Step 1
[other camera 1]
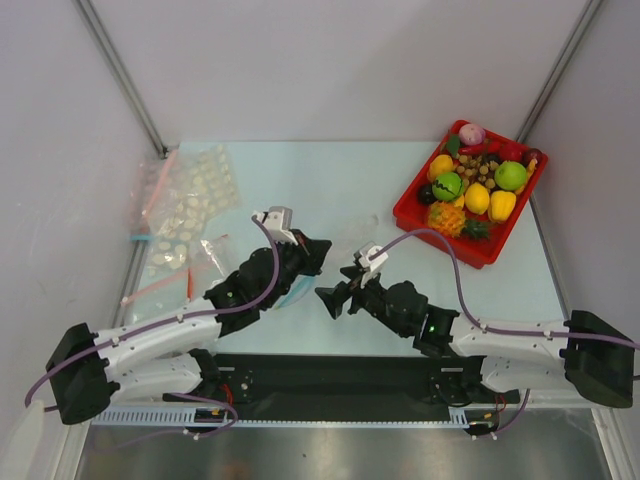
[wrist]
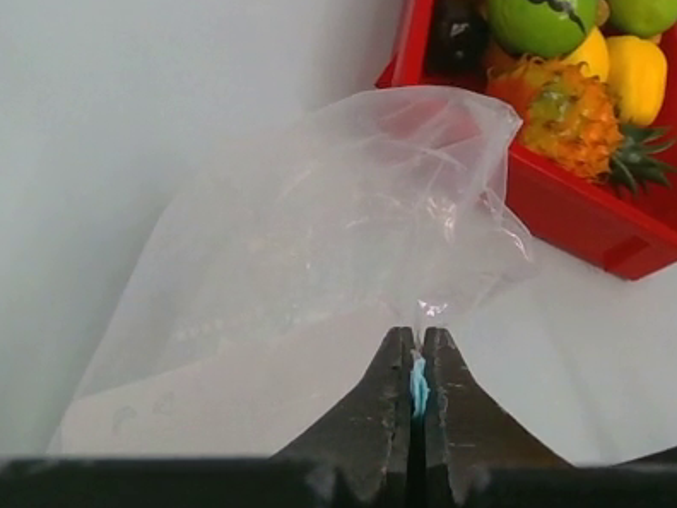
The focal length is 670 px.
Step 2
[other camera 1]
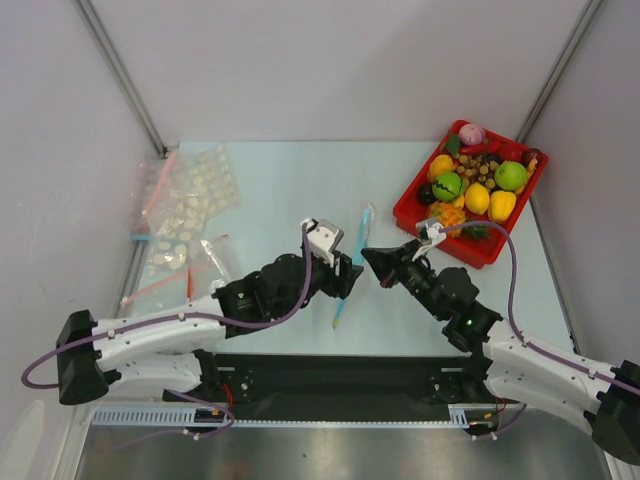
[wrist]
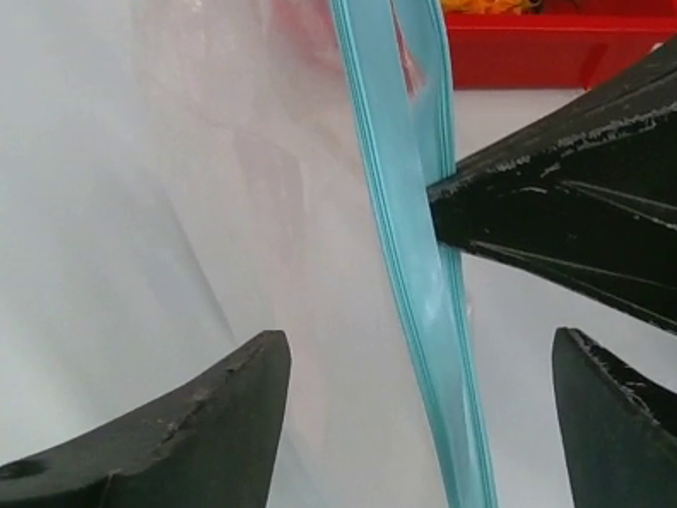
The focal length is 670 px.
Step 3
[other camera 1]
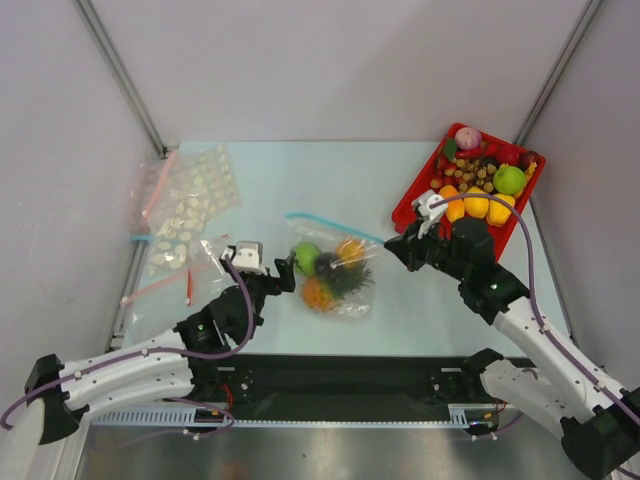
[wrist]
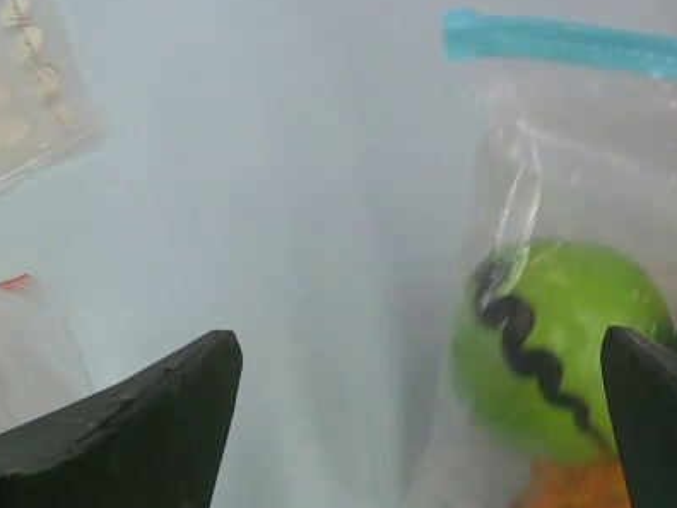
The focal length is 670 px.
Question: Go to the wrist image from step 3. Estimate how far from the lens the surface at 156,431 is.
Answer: 108 mm

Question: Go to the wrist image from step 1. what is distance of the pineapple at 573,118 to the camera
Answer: 444 mm

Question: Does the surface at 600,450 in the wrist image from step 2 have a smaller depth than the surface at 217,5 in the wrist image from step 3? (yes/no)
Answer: yes

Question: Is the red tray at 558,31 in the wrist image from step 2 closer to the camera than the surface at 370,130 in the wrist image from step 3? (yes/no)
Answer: yes

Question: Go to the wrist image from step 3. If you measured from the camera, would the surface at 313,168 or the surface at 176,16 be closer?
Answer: the surface at 313,168

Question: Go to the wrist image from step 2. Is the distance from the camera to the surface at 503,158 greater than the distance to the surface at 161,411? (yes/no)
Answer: yes

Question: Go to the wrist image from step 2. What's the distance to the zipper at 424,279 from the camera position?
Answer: 152 mm

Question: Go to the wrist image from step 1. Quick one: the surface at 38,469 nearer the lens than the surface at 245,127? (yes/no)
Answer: yes

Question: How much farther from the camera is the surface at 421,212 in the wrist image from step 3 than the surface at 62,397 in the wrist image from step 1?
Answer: 132 mm

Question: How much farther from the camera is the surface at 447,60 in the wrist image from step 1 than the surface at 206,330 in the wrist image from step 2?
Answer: 138 mm

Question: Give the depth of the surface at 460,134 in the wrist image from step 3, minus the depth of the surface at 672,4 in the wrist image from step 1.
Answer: -97 mm

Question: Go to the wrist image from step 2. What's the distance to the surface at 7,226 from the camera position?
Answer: 409 mm

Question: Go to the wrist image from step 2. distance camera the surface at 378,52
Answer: 142 mm

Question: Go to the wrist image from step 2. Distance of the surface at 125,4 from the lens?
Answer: 501 mm

